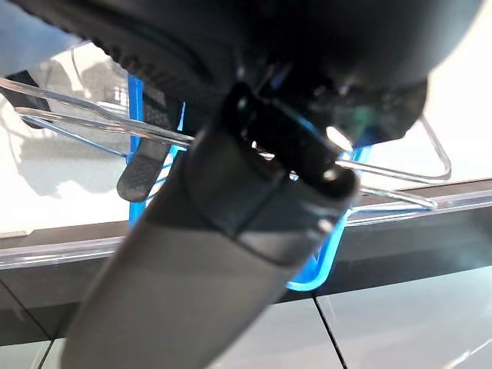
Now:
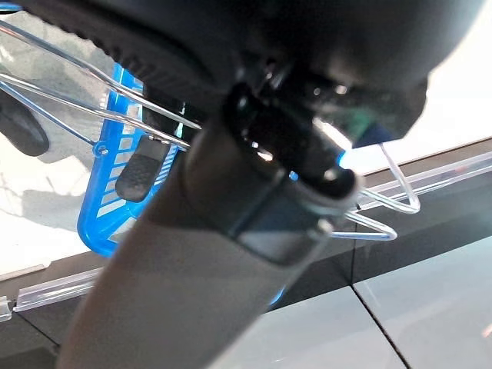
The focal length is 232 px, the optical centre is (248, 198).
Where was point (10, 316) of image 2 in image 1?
out of view
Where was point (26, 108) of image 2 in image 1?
[36, 85]
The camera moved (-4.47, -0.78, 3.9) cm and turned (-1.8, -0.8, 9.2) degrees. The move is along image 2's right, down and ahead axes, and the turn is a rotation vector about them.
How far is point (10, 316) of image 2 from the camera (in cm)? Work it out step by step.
Match in image 1: out of view, so can't triangulate
Depth by eye: about 47.7 cm
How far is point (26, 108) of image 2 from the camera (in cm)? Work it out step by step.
Match in image 1: (36, 85)
Lens distortion: small
Without the rotation = (36, 85) rotated by (1.8, 0.8, -9.2) degrees = (23, 113)
Shift in y = 113 - 108 = 5 px, too small to triangulate
Depth by eye: about 40.7 cm
